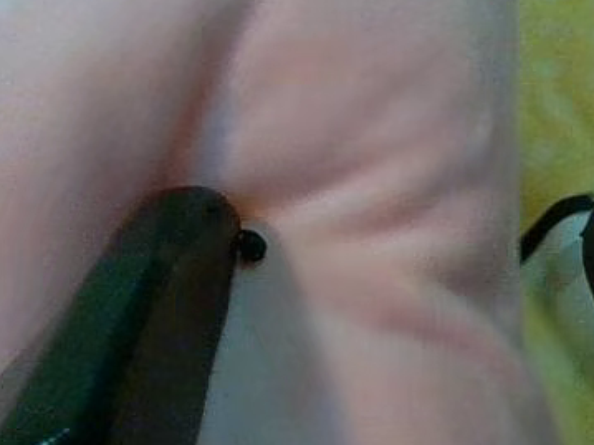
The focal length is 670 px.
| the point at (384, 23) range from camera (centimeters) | 10.9 |
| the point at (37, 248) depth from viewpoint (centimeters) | 9.2 |
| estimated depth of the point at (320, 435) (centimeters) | 9.7 |
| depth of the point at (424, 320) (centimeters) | 10.1 |
